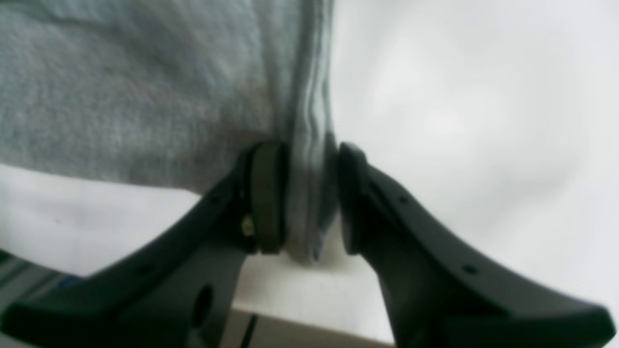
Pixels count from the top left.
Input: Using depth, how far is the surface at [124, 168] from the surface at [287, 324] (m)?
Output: About 0.120 m
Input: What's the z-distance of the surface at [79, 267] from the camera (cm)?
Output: About 15.4 cm
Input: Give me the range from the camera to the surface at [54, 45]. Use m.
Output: About 0.117 m
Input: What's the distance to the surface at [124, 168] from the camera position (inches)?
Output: About 5.1 in
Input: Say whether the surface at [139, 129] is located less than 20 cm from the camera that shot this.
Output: Yes
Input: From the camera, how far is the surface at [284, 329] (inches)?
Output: About 5.9 in
